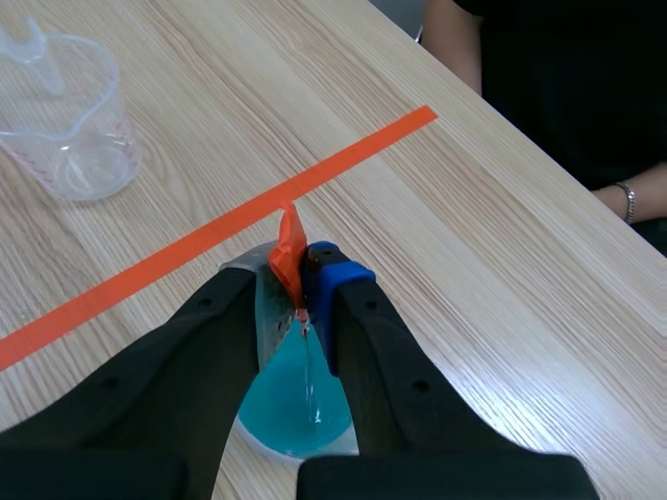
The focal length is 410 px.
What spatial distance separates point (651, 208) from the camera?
54.0 cm

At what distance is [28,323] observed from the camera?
27.1 centimetres

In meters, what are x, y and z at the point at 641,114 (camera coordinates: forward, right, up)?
(0.496, 0.372, 0.165)

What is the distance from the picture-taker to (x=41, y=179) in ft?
0.921

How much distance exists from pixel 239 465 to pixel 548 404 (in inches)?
8.74

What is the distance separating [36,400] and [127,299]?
0.260 feet

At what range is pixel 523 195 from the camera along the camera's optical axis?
38.3 centimetres

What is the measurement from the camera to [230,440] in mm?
258

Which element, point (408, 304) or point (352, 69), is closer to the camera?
point (408, 304)

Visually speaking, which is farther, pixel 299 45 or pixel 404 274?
pixel 299 45

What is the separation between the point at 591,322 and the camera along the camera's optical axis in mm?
332

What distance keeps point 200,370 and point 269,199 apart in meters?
0.271

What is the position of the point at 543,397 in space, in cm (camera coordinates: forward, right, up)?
(29.9, 15.1, -11.1)

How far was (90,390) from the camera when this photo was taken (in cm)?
6.2

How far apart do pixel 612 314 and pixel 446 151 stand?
0.202 m

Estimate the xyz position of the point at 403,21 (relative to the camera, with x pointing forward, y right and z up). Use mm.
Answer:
(849, 134, 476)

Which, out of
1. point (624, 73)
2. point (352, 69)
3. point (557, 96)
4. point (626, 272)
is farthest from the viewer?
point (557, 96)

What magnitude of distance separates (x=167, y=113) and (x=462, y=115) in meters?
0.288

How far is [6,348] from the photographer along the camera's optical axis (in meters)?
0.262

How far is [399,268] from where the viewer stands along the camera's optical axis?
33.0 cm

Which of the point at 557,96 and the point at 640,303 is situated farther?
the point at 557,96

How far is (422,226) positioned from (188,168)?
20.5 cm

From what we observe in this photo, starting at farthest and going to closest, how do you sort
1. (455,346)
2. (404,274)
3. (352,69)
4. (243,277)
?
(352,69) → (404,274) → (455,346) → (243,277)
